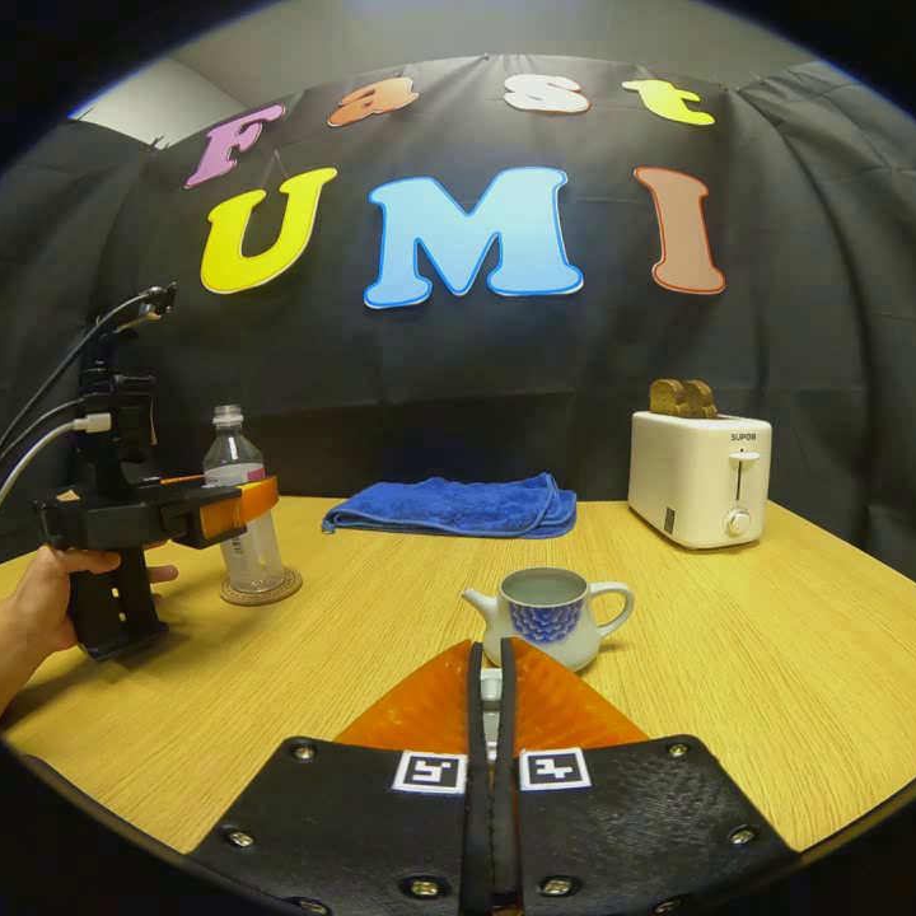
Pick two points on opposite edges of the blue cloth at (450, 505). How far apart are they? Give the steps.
Physical size ~ 33.9 cm
Endpoints: (337, 505), (574, 505)
Size in the image = 574 - 337 = 237 px
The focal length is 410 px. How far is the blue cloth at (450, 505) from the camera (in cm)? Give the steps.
Distance = focal length * physical size / size in the image = 410 * 33.9 / 237 = 58.6 cm
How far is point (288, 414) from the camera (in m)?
0.651
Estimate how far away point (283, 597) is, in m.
0.329
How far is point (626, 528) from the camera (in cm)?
50.7
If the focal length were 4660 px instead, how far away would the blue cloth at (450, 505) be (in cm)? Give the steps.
Distance = focal length * physical size / size in the image = 4660 * 33.9 / 237 = 666.6 cm
